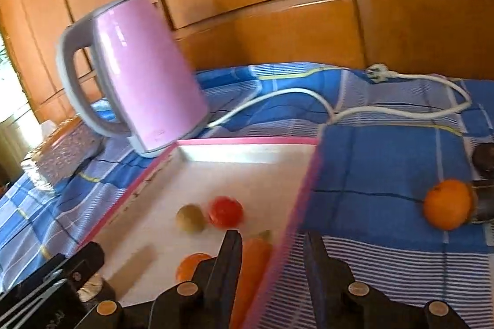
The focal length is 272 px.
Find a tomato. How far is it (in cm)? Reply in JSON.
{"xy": [225, 211], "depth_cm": 22.0}
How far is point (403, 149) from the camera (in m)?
0.249
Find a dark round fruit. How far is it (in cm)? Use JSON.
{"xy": [490, 157], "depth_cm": 19.0}
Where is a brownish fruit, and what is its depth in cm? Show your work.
Pixel: (191, 217)
Opposite edges: (184, 205), (196, 233)
Apparent span = √((196 - 184)² + (233 - 205)²) = 30 px
True span ≈ 2.6 cm
Distance = focal length × true span / apparent span = 272 × 2.6 / 30 = 23.6 cm
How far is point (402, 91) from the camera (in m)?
0.333
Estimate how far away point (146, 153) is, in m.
0.381
